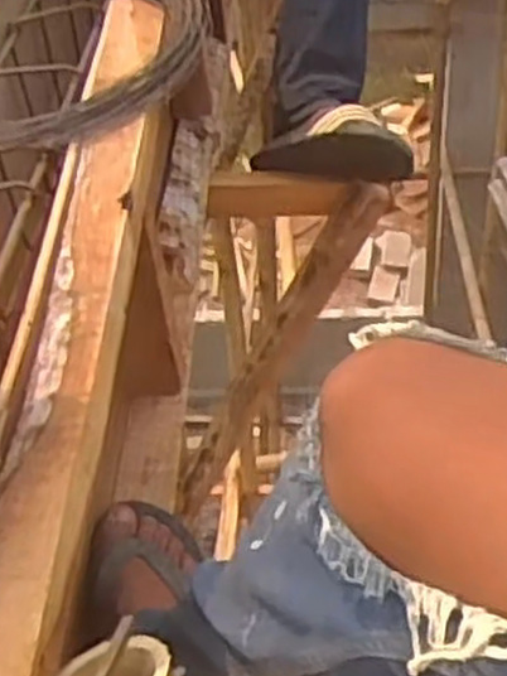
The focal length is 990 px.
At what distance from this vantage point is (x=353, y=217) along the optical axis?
4.328ft

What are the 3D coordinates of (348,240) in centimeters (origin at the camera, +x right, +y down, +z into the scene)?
(12.8, -13.3, 133.8)

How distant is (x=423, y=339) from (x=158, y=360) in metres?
0.553

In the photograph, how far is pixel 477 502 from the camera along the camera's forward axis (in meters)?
0.389

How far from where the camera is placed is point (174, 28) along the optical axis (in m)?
0.891

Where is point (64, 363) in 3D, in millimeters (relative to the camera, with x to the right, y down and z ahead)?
(-124, 17, 656)

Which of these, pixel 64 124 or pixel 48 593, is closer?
pixel 48 593

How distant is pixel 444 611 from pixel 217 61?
1.120 m

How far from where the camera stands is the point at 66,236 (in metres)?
0.754

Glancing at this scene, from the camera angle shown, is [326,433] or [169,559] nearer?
[326,433]

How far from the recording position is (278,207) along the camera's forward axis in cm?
132.8

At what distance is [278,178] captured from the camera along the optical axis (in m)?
1.297

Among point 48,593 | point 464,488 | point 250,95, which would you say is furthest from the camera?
point 250,95

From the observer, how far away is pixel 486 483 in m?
0.387

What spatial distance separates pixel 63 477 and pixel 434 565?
25.9 cm

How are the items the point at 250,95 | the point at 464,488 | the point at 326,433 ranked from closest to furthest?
the point at 464,488
the point at 326,433
the point at 250,95

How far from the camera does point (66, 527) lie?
570 mm

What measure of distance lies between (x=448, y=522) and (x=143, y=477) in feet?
1.794

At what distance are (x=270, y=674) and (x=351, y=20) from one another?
0.968 m

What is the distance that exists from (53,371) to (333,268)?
0.763m

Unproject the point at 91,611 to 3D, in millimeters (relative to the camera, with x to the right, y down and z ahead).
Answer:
(-126, 212, 791)

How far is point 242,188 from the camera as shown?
4.253 feet

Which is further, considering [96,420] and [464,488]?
[96,420]
